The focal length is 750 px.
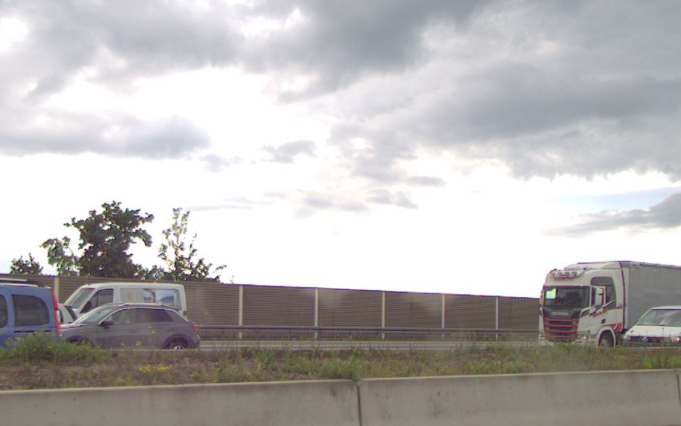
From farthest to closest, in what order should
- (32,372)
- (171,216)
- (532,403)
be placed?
(171,216)
(532,403)
(32,372)

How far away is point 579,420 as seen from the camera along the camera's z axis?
32.3ft

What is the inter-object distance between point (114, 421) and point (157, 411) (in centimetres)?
39

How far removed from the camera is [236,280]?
127 feet

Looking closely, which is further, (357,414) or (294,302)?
(294,302)

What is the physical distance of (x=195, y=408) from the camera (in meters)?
6.46

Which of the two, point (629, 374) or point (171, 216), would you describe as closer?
point (629, 374)

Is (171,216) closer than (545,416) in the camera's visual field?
No

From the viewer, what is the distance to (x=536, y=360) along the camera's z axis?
11.6 metres

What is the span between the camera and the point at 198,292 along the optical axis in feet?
88.1

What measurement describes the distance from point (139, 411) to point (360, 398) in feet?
8.31

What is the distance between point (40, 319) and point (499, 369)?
6034 mm

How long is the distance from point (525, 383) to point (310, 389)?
10.9ft

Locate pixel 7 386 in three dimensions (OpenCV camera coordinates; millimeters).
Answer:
(-2642, 1310, 5511)

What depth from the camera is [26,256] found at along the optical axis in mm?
45325

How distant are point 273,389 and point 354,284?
3689 cm

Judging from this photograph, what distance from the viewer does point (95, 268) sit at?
37530 mm

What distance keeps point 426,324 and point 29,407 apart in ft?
131

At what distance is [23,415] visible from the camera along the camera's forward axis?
5453mm

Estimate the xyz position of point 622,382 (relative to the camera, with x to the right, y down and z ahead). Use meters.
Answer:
(3.79, 2.25, 10.74)

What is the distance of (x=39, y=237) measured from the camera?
48028mm

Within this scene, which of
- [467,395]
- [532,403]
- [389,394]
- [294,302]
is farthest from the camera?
[294,302]

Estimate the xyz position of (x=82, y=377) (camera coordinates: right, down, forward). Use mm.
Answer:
(-2641, 1592, 7236)
